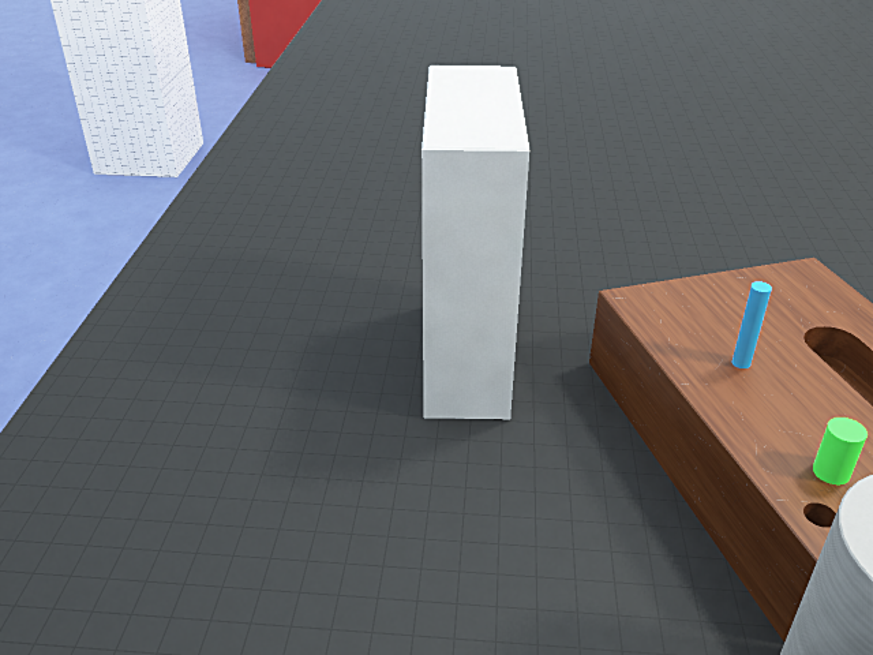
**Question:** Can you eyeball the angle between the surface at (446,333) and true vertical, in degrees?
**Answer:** 0

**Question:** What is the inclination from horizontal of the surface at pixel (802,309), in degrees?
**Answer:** 0

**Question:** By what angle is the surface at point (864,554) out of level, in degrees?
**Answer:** 1

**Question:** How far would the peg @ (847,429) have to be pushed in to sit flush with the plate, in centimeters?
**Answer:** 2

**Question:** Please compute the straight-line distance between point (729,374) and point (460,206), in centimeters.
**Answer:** 12

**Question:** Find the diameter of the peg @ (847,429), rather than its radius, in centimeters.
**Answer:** 1

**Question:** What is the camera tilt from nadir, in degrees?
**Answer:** 55

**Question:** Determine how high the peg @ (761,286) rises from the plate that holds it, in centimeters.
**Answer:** 4

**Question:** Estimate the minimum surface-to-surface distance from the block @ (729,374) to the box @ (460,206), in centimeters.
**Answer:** 4

